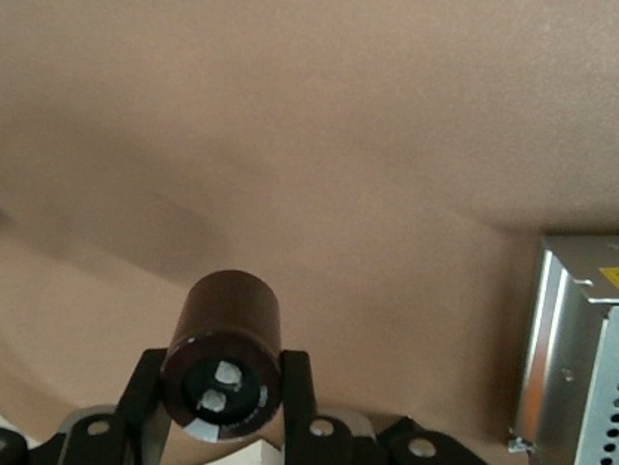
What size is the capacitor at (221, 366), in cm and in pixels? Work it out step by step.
True size ≈ 4.8 cm
Opposite edges: (221, 271), (221, 441)
Apparent size = 441 − 271 = 170 px
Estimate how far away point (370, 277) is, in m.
0.206
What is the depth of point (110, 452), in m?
0.108
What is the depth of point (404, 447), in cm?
10.9
